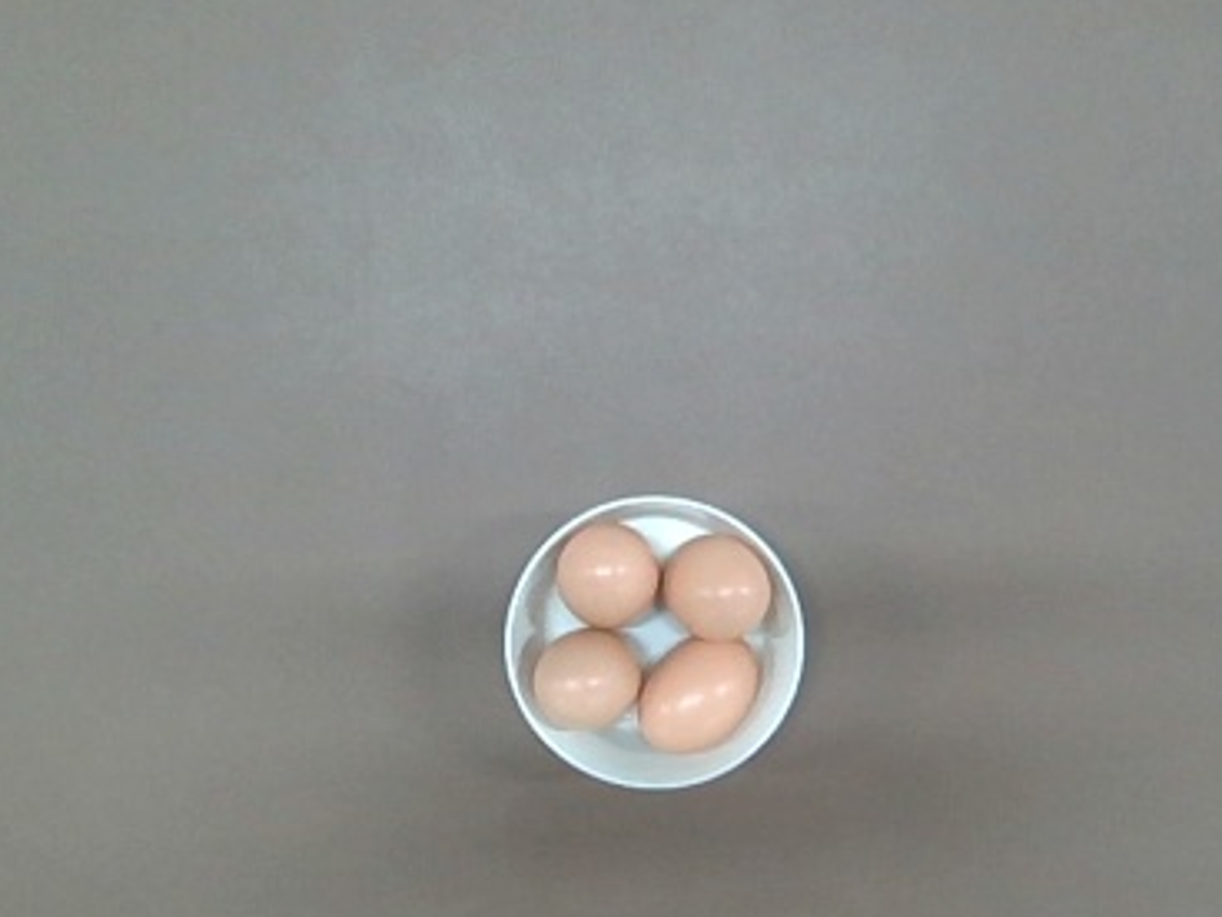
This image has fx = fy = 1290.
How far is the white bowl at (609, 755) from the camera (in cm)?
52.5
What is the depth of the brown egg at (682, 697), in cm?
51.6
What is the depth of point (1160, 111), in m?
0.529
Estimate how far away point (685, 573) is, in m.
0.509
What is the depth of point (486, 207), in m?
0.532
